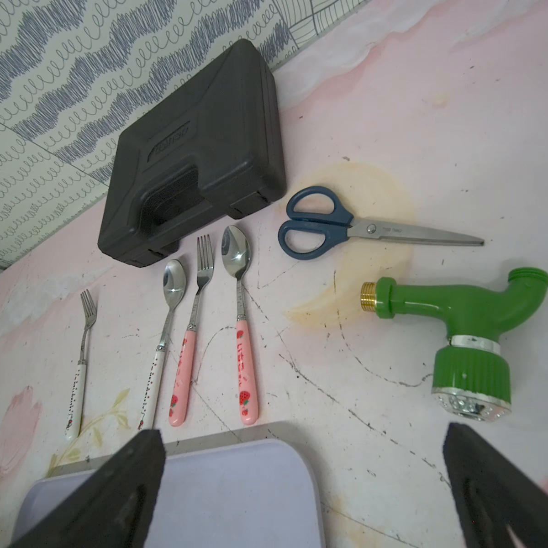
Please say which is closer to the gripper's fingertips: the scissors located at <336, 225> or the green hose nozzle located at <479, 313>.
green hose nozzle
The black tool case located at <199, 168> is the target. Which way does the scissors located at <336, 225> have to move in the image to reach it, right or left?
left
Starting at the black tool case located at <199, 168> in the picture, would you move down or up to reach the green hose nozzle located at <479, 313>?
down
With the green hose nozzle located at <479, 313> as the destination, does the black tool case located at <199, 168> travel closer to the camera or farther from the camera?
closer
